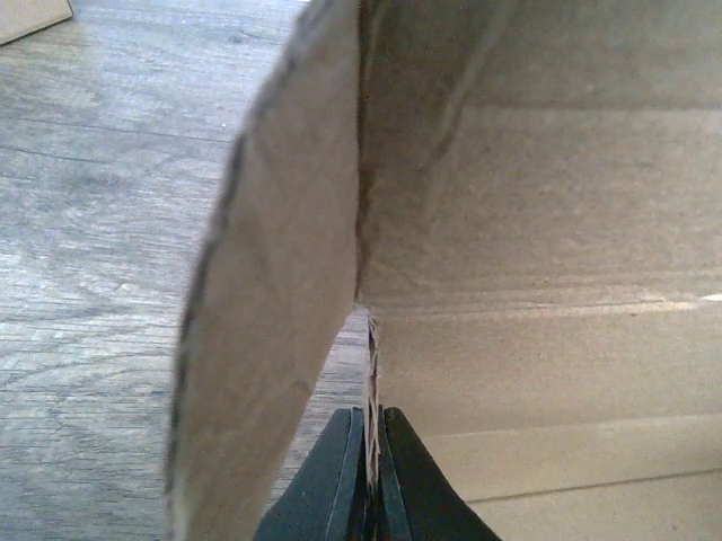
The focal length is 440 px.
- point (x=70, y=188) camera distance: 10.0 inches
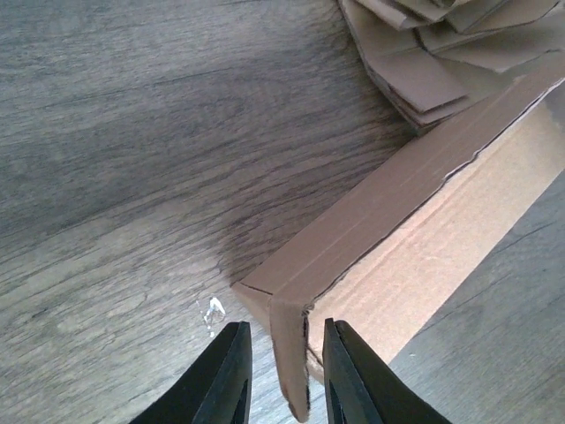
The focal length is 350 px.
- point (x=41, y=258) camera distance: 7.3 inches
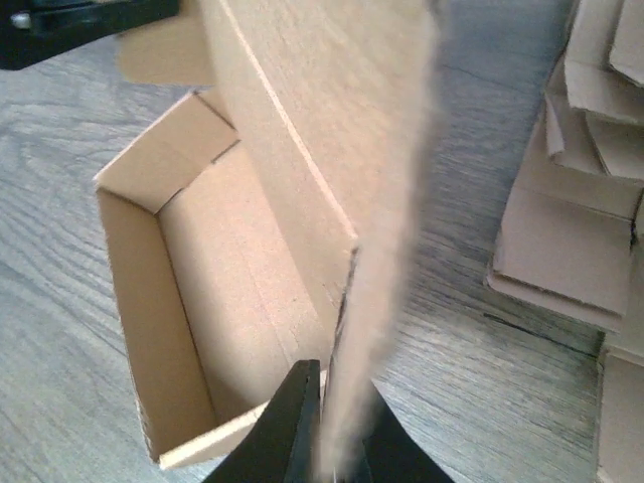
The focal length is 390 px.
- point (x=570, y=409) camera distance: 7.2 inches
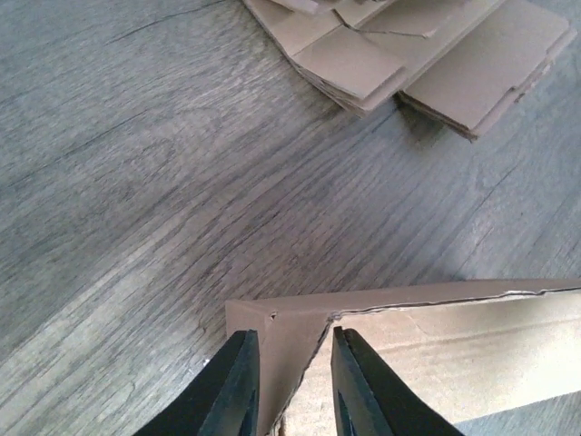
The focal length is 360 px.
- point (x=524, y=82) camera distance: 10.5 inches
